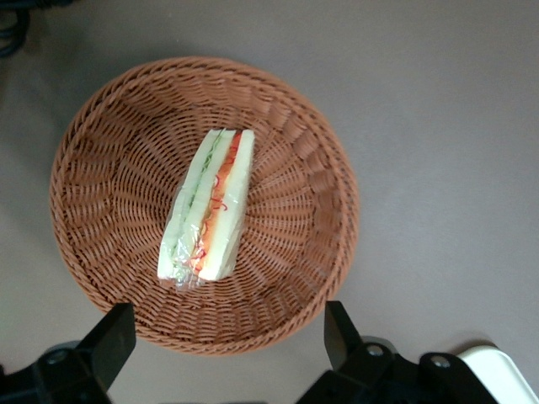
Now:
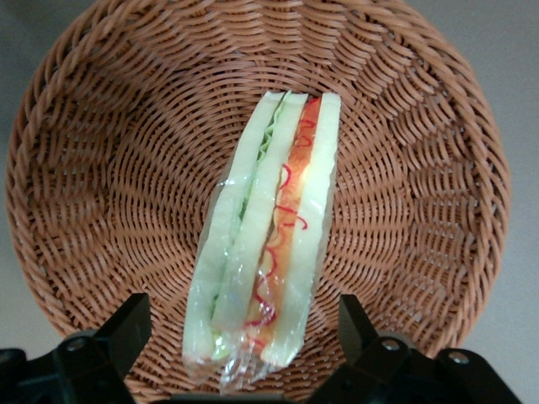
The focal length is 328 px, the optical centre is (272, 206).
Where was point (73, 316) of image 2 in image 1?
[92, 279]
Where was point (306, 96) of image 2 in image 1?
[234, 131]
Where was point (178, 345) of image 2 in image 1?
[164, 300]
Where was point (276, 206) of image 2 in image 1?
[211, 198]
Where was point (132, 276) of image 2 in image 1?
[130, 254]
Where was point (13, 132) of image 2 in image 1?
[56, 161]
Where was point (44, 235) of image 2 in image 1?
[72, 225]
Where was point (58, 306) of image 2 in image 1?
[83, 272]
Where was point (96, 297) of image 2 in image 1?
[106, 267]
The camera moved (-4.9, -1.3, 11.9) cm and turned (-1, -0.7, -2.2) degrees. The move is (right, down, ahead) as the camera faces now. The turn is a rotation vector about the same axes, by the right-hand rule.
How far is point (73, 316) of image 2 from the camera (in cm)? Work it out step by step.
Same point in image 1: (92, 279)
Lens distortion: small
With the camera's turn undone = (92, 279) rotated by (1, 0.7, 2.2) degrees = (95, 266)
Shift in y = 266 - 316 = -50 px
Pixels from centre = 266 - 206 = 60 px
Depth = (focal length * move down - pixels from centre * move ahead) / shift = (328 * (-1.3) - 60 * 11.9) / (-50) = (-426.4 - 714) / (-50) = -1140.4 / (-50) = 22.8 cm
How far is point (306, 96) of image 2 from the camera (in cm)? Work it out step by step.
Same point in image 1: (234, 131)
Lens distortion: small
With the camera's turn undone = (234, 131) rotated by (1, 0.7, 2.2) degrees = (241, 124)
Shift in x = 241 - 306 = -65 px
Pixels from centre = 241 - 272 = -31 px
Depth = (focal length * move right - pixels from centre * move ahead) / shift = (328 * (-4.9) - (-31) * 11.9) / (-65) = (-1607.2 - (-368.9)) / (-65) = -1238.3 / (-65) = 19.1 cm
